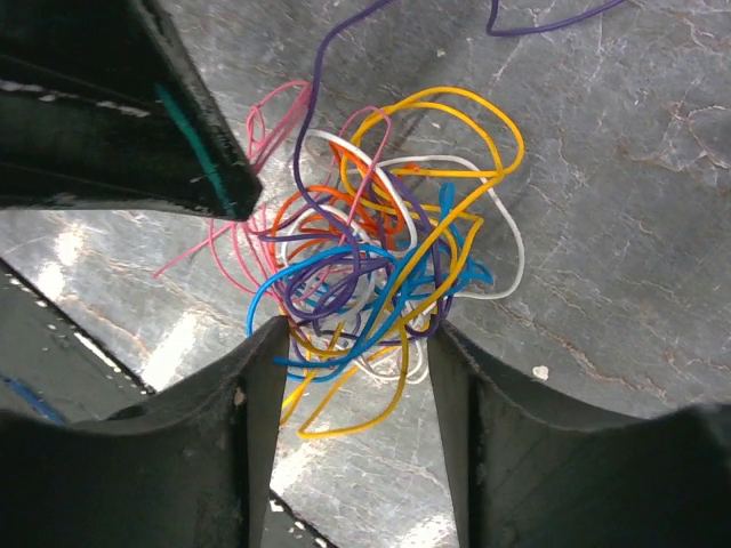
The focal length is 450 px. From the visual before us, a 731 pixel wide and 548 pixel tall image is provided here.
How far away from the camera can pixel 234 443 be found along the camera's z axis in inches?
2.54

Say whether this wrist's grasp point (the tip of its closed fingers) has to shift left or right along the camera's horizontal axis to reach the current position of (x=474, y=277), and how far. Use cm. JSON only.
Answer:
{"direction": "right", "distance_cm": 4.7}

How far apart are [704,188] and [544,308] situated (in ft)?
0.232

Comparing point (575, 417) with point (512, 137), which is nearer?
point (575, 417)

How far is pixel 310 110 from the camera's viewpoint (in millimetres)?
182

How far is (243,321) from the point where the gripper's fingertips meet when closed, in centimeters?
8.9

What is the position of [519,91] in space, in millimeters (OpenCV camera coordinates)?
(58, -68, 165)

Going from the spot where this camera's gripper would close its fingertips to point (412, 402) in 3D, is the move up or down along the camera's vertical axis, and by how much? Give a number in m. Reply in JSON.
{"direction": "down", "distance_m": 0.041}

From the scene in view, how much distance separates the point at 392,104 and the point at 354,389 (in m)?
0.129

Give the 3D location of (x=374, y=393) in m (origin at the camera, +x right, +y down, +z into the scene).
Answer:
(0.005, 0.056, 0.212)

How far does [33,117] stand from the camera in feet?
0.282

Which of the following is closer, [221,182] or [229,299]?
[221,182]

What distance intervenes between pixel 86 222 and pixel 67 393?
105mm

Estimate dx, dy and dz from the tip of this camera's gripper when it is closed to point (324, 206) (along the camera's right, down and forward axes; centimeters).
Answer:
(-1.3, -4.6, 3.2)

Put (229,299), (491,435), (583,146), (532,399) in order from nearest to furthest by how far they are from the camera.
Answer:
(491,435) → (532,399) → (583,146) → (229,299)

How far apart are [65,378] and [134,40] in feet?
0.767

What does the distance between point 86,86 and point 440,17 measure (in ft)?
0.419

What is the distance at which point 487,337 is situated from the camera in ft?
0.632

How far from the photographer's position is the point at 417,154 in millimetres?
179

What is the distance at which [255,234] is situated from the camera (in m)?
0.193

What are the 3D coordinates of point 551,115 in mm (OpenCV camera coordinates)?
(70, -59, 165)

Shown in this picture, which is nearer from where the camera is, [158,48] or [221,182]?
[158,48]

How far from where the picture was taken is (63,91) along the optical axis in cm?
8.5

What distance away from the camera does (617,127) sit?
0.528ft

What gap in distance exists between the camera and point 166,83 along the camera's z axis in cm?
9.3

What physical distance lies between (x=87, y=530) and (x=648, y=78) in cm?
19.3

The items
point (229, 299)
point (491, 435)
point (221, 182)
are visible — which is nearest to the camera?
point (491, 435)
